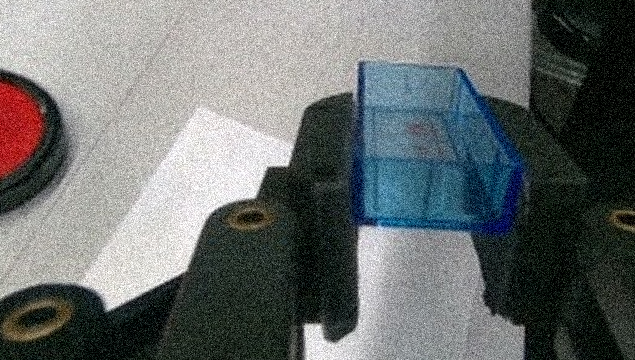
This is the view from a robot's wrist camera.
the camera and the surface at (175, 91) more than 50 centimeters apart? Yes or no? No.
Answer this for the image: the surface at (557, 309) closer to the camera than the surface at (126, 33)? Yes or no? Yes.
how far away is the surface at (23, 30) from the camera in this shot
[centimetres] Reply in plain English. Roughly 26.4 centimeters.
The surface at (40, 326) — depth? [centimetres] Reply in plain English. It's about 6.3 centimeters away.
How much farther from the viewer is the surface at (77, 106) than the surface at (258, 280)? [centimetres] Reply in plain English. Close to 17.8 centimeters.
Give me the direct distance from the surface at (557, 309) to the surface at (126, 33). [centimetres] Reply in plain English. About 25.0 centimeters apart.
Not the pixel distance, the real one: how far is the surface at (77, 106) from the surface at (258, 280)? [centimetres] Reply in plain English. Looks like 20.8 centimeters.
